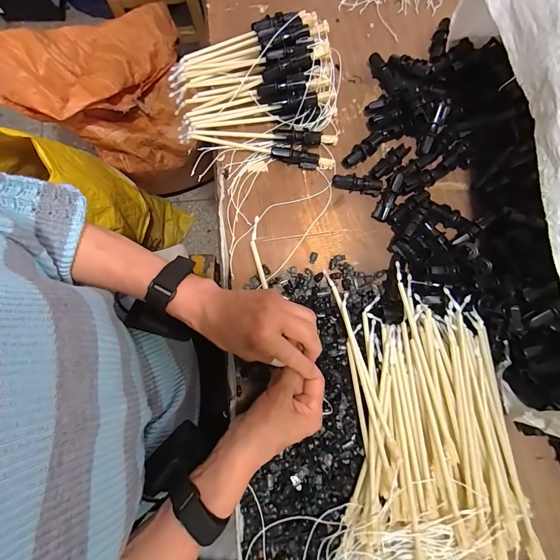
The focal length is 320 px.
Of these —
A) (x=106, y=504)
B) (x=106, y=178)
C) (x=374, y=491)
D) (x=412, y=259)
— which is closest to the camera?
(x=106, y=504)

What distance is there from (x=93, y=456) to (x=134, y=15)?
91.0cm

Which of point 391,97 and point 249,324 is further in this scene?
point 391,97

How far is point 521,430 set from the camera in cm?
41.3

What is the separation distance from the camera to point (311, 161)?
43.7 cm

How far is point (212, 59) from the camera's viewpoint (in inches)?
17.14

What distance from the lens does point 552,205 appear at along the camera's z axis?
12.18 inches

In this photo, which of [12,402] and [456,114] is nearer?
[12,402]

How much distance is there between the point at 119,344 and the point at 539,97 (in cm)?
45.5

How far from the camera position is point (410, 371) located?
0.394 meters

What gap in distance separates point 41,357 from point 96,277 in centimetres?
12.5

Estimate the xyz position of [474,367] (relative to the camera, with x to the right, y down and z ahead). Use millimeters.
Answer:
(228, 101, 394)

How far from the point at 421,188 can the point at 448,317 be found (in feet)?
0.581

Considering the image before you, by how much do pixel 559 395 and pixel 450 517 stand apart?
173 mm

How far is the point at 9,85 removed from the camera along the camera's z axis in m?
0.589

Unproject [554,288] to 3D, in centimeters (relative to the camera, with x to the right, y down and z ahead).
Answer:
(29.8, 0.7, 36.1)

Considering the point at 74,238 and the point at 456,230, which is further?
the point at 456,230

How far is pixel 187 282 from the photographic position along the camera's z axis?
0.327 m

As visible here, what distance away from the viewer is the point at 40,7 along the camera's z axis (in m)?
1.109

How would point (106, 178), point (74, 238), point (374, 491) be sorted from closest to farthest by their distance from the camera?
point (74, 238)
point (374, 491)
point (106, 178)

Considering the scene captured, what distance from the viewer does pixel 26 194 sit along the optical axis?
0.268 metres

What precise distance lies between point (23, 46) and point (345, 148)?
71.9 cm

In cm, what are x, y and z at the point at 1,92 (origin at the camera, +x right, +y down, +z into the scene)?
(-55.4, -37.6, 60.2)
